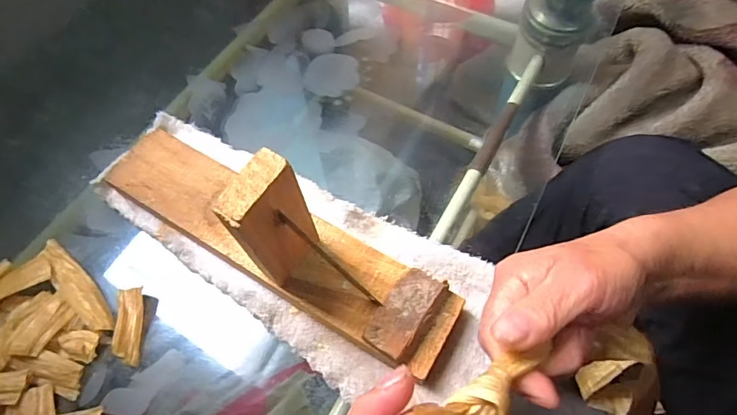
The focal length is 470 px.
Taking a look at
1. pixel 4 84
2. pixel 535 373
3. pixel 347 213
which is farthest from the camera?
pixel 4 84

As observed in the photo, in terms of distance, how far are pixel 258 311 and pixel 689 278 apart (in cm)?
27.4

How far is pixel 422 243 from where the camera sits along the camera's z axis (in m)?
0.343

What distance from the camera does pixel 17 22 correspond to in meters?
0.438

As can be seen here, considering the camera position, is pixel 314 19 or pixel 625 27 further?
pixel 625 27

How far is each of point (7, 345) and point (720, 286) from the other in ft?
1.494

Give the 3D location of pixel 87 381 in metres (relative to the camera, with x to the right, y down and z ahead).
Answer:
(-0.187, 0.115, 0.310)

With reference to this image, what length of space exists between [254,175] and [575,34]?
17.47 inches

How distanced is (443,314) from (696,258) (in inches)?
6.09

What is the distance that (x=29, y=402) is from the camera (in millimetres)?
293

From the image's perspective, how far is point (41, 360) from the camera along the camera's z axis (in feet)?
0.997

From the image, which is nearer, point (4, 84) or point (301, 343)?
point (301, 343)

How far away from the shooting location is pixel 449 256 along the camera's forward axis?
0.338 metres

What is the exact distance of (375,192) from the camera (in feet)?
2.244

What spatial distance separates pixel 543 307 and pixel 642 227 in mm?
101

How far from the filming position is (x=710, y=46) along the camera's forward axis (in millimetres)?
615

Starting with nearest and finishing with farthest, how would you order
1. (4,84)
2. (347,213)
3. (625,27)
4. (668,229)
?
(668,229) → (347,213) → (4,84) → (625,27)

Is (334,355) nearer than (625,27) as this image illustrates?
Yes

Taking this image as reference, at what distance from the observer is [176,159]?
1.190 ft

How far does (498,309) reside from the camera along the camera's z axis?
25.9 centimetres

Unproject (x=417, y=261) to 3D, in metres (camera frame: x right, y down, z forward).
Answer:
(0.034, 0.038, 0.335)

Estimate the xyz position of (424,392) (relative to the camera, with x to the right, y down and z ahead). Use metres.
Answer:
(0.034, 0.114, 0.297)

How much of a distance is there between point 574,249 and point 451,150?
2.250 ft
